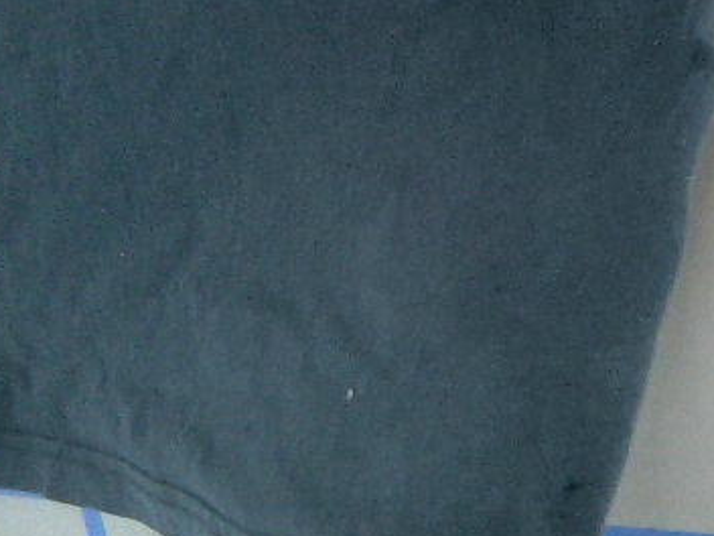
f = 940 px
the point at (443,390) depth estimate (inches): 11
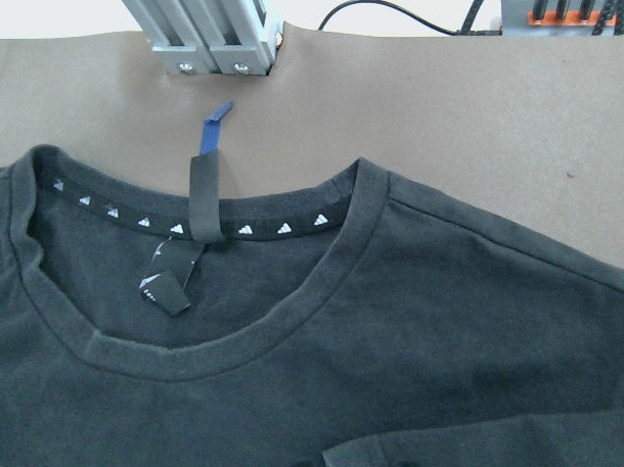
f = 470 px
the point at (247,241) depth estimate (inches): 9
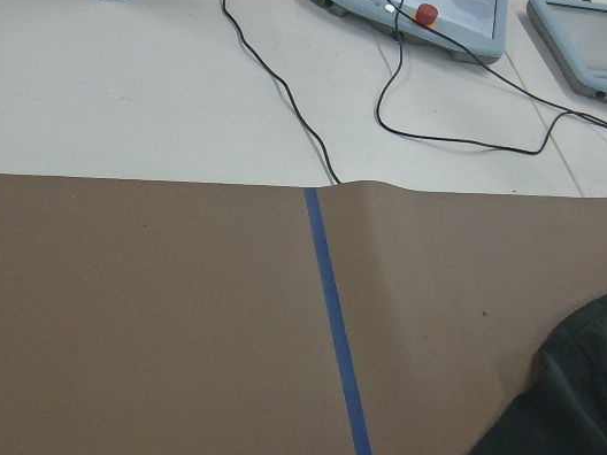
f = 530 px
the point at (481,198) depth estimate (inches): 19
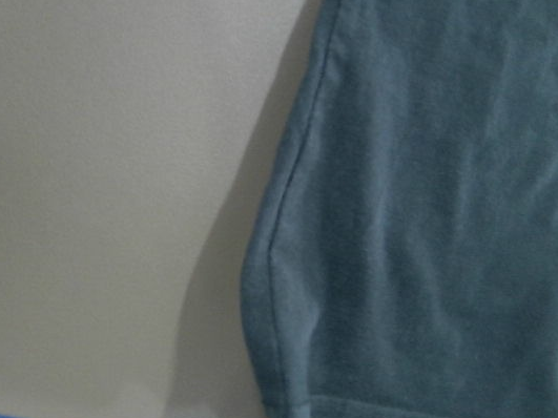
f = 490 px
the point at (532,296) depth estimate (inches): 7
